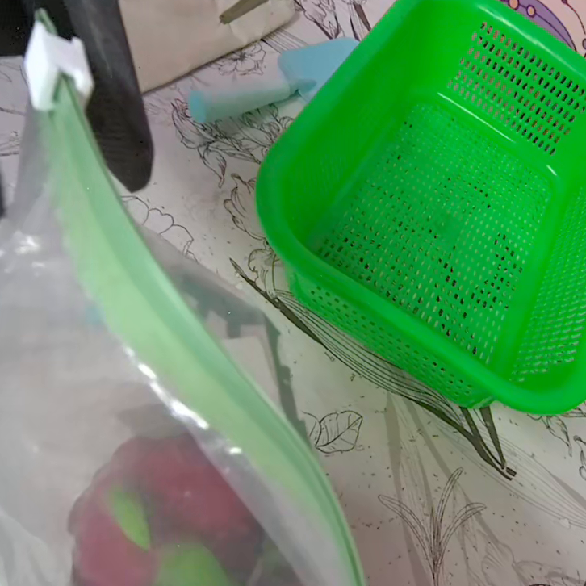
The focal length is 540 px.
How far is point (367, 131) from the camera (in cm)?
49.7
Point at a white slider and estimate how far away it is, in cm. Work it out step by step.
Position in the image: (54, 67)
Opposite edges: (24, 68), (86, 56)
Apparent size = √((86 - 24)² + (68 - 56)²) = 63 px
Physical size ≈ 1.3 cm
Depth = focal length × physical size / apparent size = 540 × 1.3 / 63 = 11.1 cm
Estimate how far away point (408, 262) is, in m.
0.482
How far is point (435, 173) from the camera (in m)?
0.541
